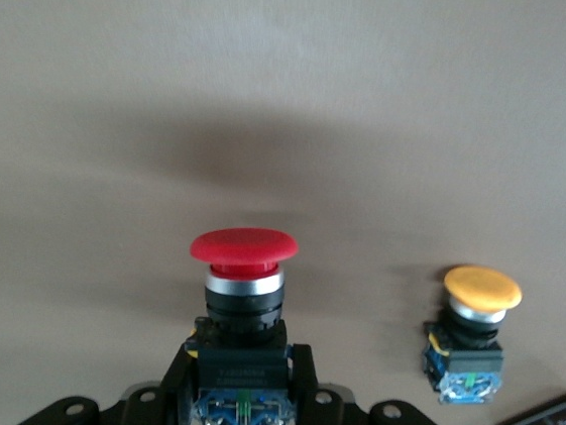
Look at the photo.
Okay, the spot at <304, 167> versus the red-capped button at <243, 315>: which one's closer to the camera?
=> red-capped button at <243, 315>
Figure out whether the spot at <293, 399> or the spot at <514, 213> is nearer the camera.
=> spot at <293, 399>
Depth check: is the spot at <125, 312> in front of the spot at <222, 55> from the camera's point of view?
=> no
